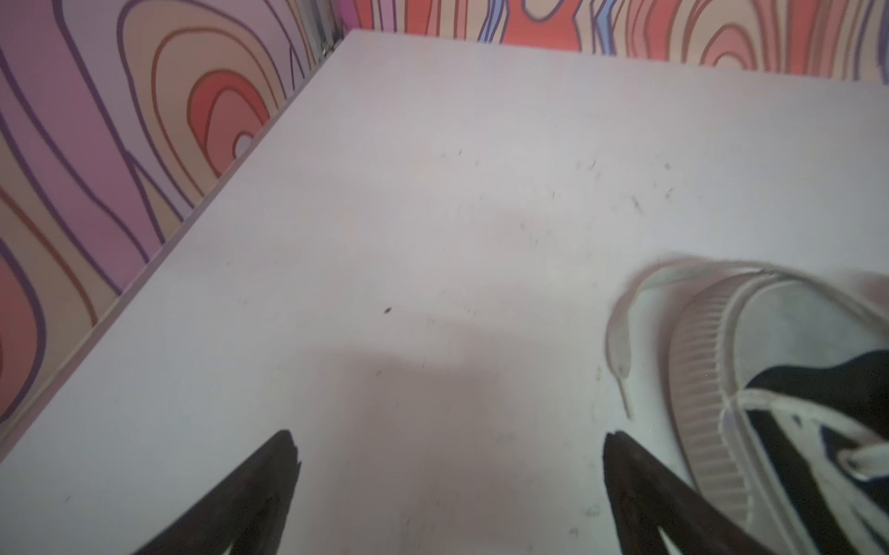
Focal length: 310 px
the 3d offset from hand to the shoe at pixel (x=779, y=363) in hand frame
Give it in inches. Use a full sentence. To bring the fingertips to the shoe at pixel (x=779, y=363), the gripper must move 5.4 inches to the right, 0.0 inches up and 1.4 inches forward.
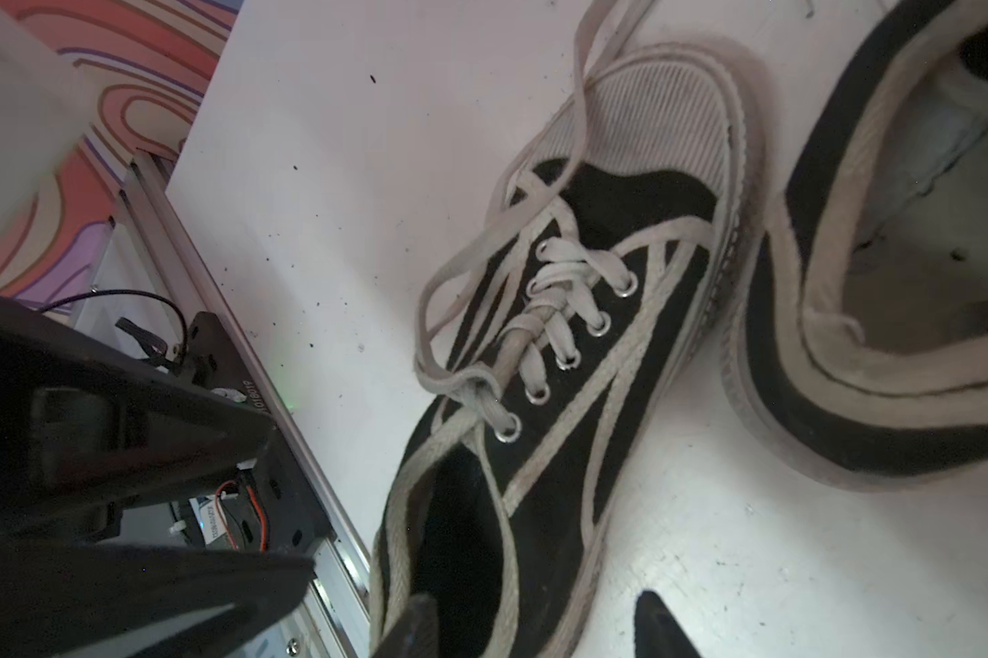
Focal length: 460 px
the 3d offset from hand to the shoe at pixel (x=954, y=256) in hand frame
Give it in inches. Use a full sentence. To bring the fingertips to the shoe at pixel (x=954, y=256), the gripper must move 4.9 inches to the right, 2.1 inches up and 2.9 inches forward.
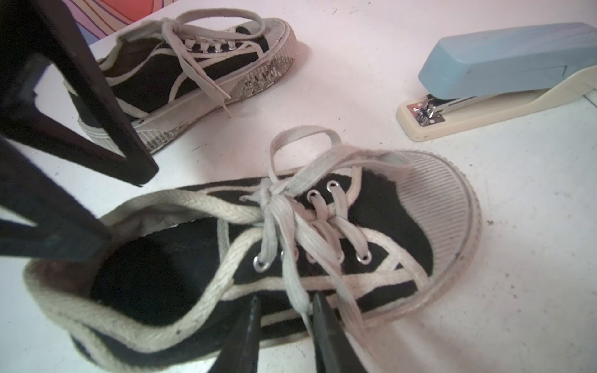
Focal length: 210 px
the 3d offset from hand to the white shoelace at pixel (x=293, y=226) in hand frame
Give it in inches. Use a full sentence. To bring the fingertips to the white shoelace at pixel (x=293, y=226), the gripper must move 0.0 inches to the right, 1.2 inches up and 0.6 inches forward.
